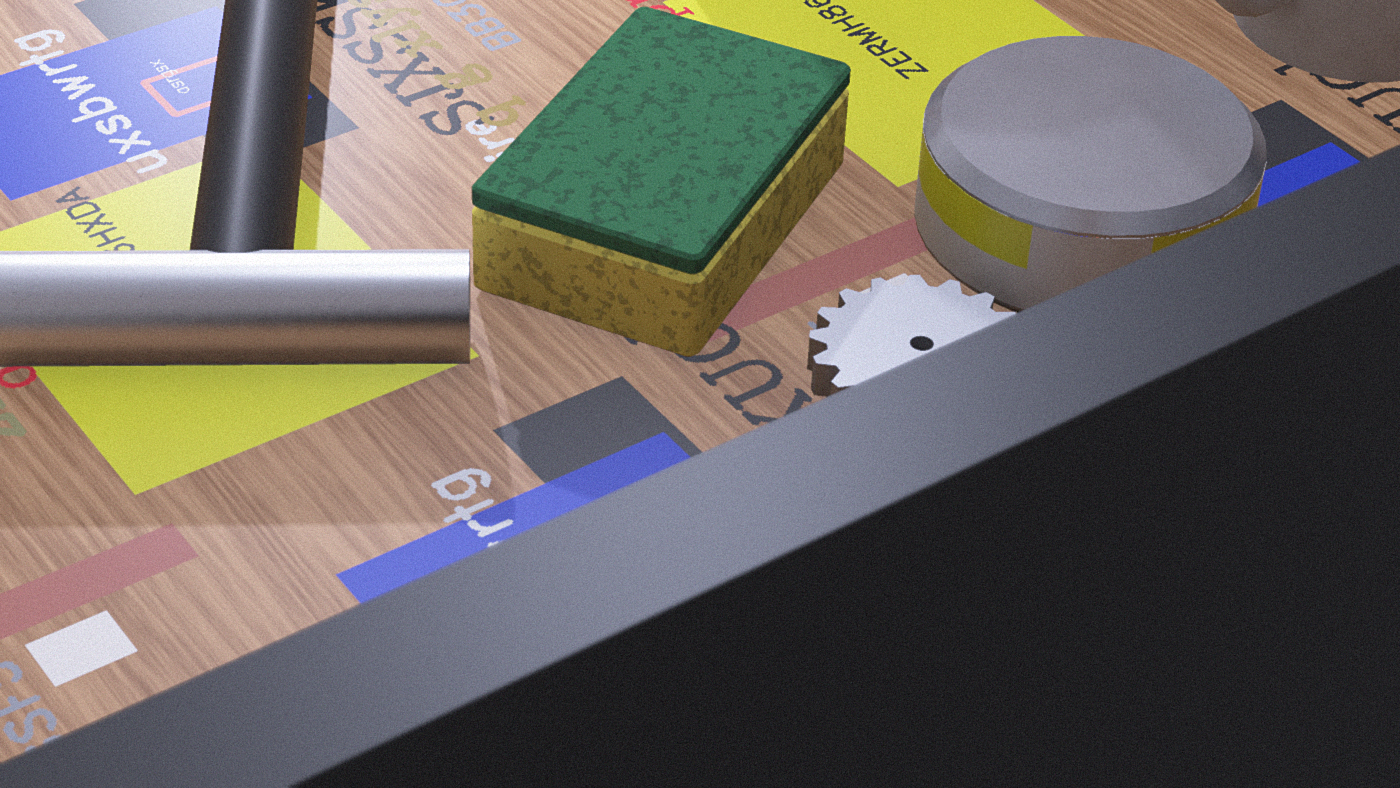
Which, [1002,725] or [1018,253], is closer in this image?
[1002,725]

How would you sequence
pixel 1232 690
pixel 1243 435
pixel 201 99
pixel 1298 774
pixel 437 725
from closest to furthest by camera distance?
pixel 437 725 → pixel 1243 435 → pixel 1232 690 → pixel 1298 774 → pixel 201 99

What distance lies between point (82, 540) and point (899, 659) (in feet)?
0.98

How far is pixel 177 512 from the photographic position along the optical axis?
618 millimetres

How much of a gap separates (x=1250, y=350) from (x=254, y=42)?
1.340 ft

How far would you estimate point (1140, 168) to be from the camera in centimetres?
67.2

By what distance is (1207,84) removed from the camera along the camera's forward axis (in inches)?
27.64

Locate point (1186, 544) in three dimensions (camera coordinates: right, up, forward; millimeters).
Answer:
(67, -21, 384)

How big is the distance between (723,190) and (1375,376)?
0.29m

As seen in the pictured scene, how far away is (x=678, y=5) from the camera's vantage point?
788 mm

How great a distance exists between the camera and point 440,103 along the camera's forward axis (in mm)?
745

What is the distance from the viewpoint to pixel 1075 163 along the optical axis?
2.208ft

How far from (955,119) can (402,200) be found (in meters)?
0.14

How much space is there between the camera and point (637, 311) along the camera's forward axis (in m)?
0.66

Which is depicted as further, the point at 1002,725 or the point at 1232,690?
the point at 1232,690

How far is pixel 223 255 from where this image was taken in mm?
647

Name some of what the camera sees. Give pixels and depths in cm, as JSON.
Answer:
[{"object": "sponge", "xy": [660, 179], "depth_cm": 66.8}]

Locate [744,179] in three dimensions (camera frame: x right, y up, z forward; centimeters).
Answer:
(1.1, 5.2, 66.9)
